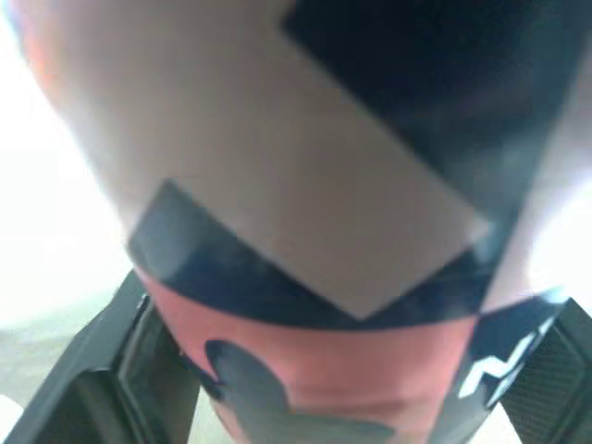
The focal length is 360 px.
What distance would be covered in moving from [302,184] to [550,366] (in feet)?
0.189

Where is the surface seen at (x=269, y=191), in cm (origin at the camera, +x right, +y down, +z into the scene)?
(-0.4, -0.4, 5.2)

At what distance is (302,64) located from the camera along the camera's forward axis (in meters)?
0.043

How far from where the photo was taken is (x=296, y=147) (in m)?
0.049

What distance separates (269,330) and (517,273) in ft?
0.143

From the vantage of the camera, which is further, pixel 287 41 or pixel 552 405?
pixel 552 405

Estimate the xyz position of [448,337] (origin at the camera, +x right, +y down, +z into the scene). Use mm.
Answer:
(27, 20, 65)

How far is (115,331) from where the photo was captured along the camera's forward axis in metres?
0.062

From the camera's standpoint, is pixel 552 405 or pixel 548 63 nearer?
pixel 548 63

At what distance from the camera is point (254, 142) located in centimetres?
4.9

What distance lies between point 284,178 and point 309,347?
3.2 cm

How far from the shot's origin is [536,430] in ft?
0.224

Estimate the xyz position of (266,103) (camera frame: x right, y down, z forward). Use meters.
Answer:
(-0.004, -0.015, 0.046)

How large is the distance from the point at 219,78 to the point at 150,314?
43 millimetres

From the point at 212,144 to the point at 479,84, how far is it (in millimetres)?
35

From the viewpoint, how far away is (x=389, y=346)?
0.064m

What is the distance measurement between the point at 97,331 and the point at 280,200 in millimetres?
40

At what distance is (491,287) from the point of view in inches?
2.39

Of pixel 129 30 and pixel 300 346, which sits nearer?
pixel 129 30

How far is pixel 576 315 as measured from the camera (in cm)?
6.6

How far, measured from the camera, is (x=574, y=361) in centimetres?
6.1
